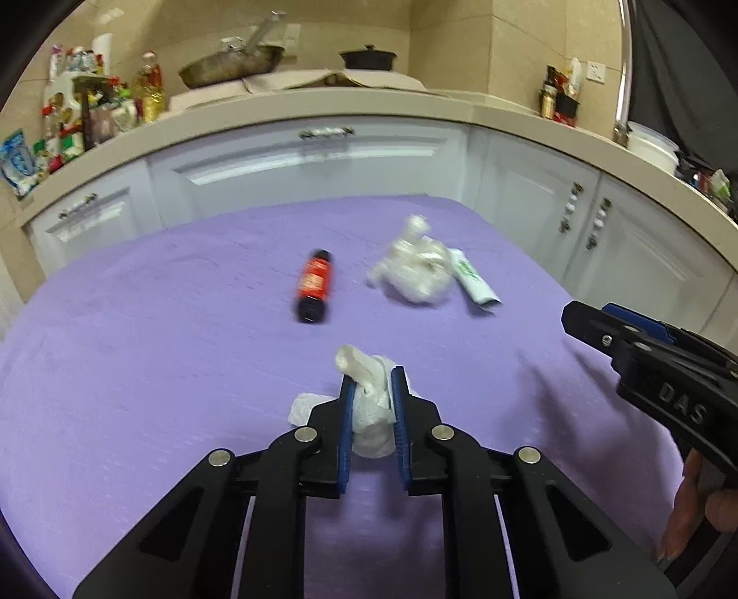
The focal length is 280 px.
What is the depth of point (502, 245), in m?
0.295
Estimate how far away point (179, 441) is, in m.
0.118
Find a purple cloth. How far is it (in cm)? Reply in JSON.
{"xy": [165, 348], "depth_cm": 16.6}
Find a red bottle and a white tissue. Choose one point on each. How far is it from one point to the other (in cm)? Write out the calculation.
Red bottle: at (316, 275), depth: about 20.0 cm
White tissue: at (416, 267), depth: about 19.7 cm
Offset in the image plane: about 7.1 cm
Depth offset = 20.0 - 19.7 = 0.3 cm
Distance = sqrt(offset in the image plane^2 + depth offset^2) = sqrt(7.1^2 + 0.3^2) = 7.1 cm
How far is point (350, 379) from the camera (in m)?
0.114
